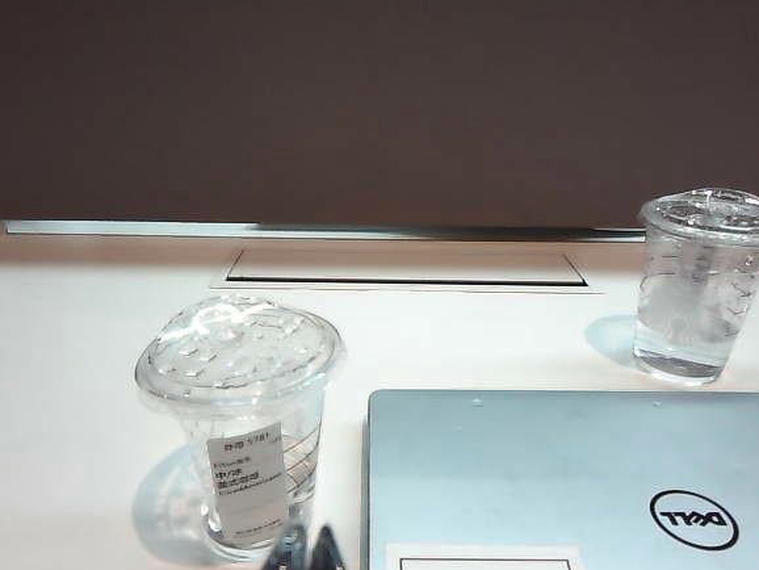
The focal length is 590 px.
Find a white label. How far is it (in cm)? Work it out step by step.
Location: (247, 462)
Opposite edges: (215, 490), (284, 479)
Span in the image = √((284 − 215)² + (490 − 479)²) = 70 px
True span ≈ 3.2 cm
Depth = focal length × true span / span in the image = 590 × 3.2 / 70 = 27.0 cm
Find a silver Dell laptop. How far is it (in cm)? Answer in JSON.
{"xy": [653, 482], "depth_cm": 32.8}
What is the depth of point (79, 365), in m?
0.471
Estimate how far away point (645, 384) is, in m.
0.454
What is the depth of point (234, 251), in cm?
70.3
